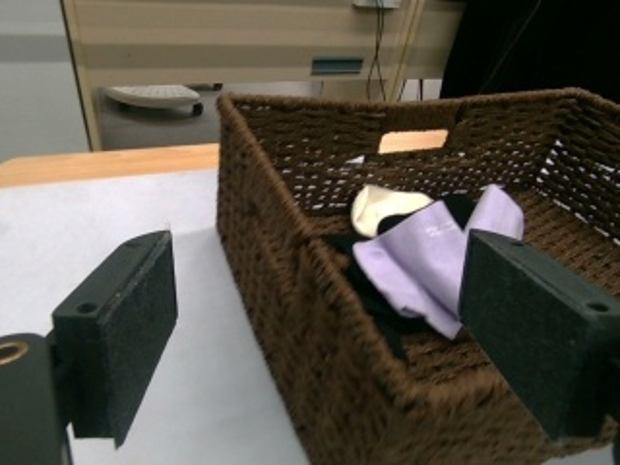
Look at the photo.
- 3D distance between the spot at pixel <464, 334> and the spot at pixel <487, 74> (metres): 1.501
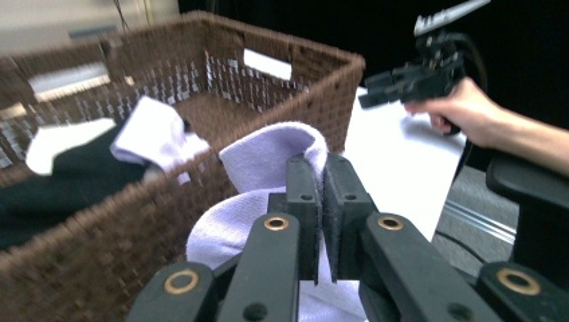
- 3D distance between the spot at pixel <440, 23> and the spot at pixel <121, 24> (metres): 1.557
